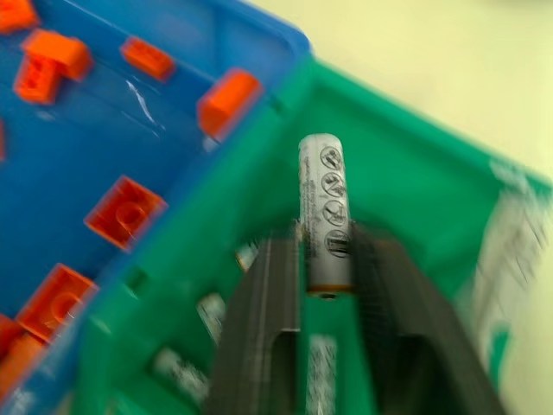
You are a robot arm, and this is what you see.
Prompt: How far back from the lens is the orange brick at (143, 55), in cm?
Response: Estimated at 22.1 centimetres.

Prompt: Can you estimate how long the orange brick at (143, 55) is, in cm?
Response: Looks like 3.6 centimetres.

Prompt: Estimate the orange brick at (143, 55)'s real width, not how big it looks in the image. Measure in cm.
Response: Best guess: 1.8 centimetres.

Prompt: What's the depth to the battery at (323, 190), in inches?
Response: Depth: 4.1 inches.

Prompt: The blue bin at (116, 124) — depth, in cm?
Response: The depth is 21.8 centimetres.

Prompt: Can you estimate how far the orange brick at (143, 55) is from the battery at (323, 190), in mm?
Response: It comes to 181 millimetres.

